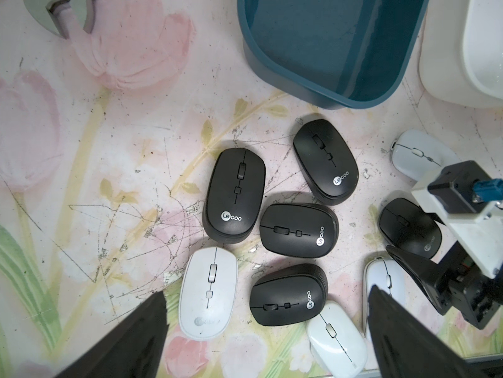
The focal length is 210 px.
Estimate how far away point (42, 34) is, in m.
0.19
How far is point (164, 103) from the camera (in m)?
0.22
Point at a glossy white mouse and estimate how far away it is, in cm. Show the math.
Position in the image: (420, 154)
Edges: (410, 177), (435, 139)
Apparent size = √((435 − 410)² + (177 − 139)²) = 45 px
True size ≈ 5.6 cm
Depth = focal length × true size / apparent size = 210 × 5.6 / 45 = 26.1 cm
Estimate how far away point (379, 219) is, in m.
0.28
